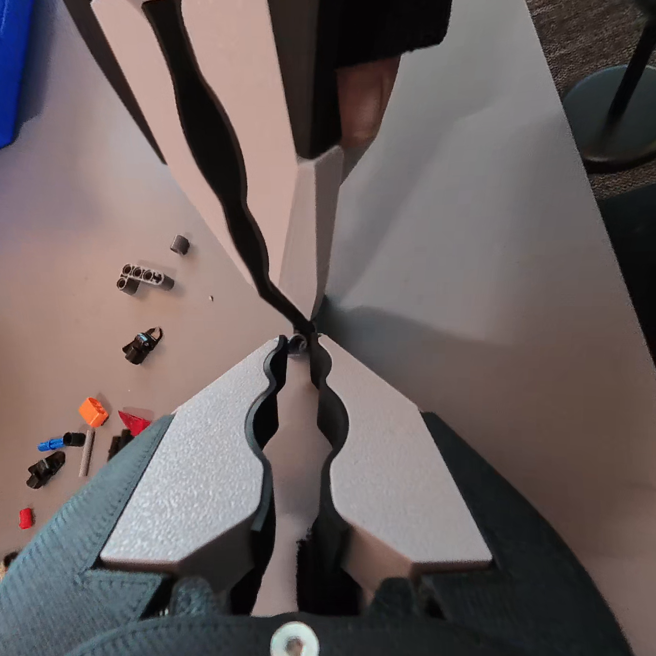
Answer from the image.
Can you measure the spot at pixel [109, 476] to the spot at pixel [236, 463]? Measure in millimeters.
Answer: 25 mm
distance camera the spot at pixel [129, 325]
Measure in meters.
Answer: 0.205 m
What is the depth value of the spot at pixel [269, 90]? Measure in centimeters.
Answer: 8.9 cm
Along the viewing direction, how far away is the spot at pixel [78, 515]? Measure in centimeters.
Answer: 6.2 cm
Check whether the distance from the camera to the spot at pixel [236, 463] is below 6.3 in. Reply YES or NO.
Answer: YES
